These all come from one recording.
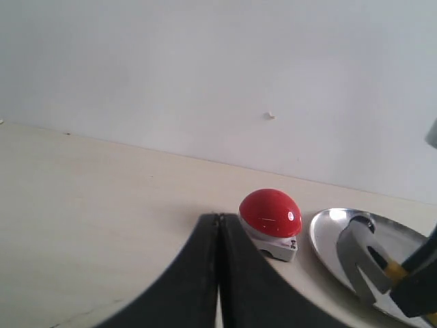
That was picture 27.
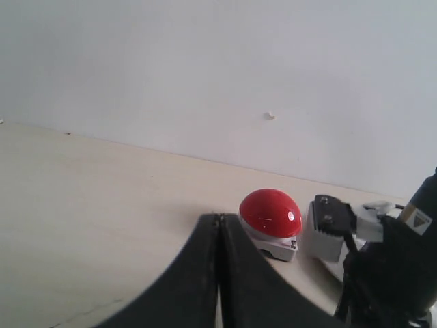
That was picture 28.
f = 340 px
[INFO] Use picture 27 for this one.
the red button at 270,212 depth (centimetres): 44.5
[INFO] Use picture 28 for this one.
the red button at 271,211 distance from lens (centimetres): 44.6
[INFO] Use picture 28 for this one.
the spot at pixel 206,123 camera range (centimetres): 63.7
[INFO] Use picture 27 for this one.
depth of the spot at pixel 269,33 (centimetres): 55.4
